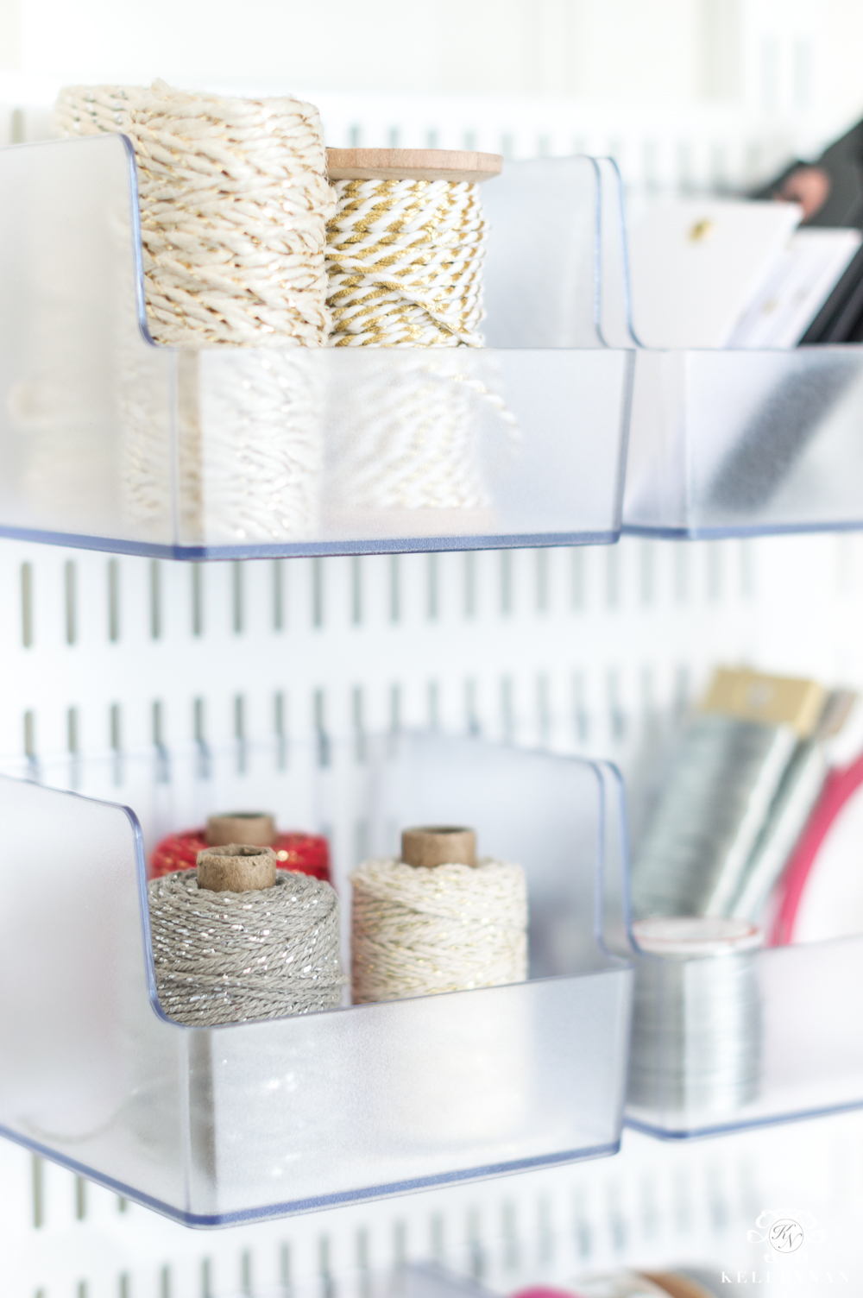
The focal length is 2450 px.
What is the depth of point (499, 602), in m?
0.902
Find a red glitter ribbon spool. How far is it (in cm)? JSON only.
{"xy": [282, 845], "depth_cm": 78.6}
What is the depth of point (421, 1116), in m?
0.707
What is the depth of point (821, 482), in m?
0.800
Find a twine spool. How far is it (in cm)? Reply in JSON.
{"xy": [229, 296], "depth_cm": 66.6}
